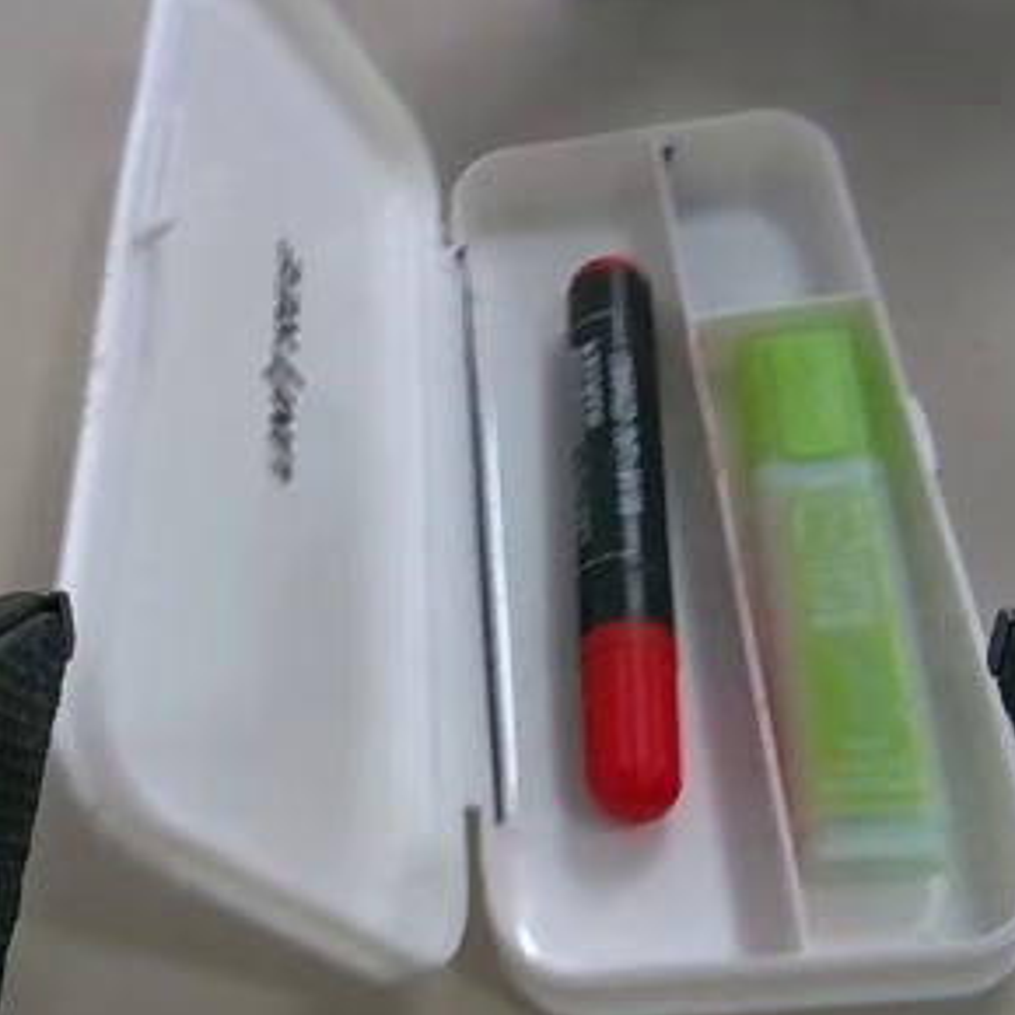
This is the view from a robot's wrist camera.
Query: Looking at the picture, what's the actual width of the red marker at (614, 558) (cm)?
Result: Close to 1.6 cm.
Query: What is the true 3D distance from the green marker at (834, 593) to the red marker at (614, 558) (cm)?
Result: roughly 3.9 cm
